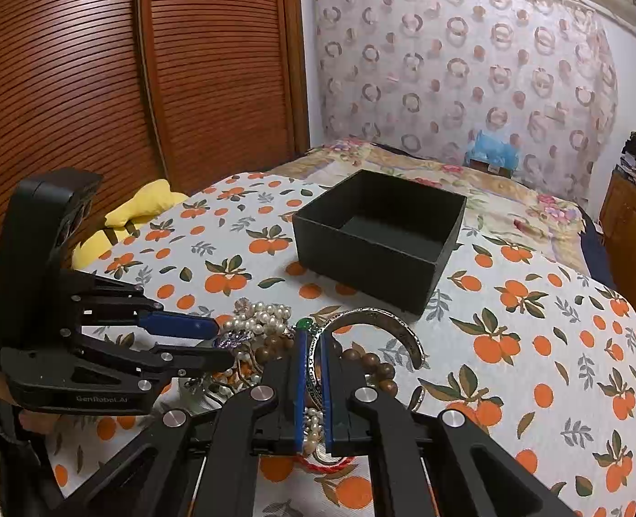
Say the depth of the surface at x=379, y=120. Measure in cm.
Answer:
196.4 cm
Between the surface at x=181, y=220 and the surface at x=335, y=131, which is at greater depth?
Answer:
the surface at x=335, y=131
Please tell me the depth of the surface at x=477, y=195 as seen from the camera. Measure in cm.
Answer:
102.4 cm
Quick one: depth of the surface at x=348, y=253 (cm)?
Answer:
22.3 cm
what is distance of the surface at x=437, y=220 to the camera
Measure in cm.
Answer:
28.3 cm
Quick one: depth of the surface at x=387, y=147 (cm)?
Answer:
141.2 cm
Estimate the distance that separates the surface at x=348, y=253 and the surface at x=181, y=220. Measure in cm.
Answer:
27.7 cm
Estimate how far the surface at x=335, y=131 lies from the surface at x=477, y=195 in the physical scene. Measure in cm.
Answer:
153.8 cm
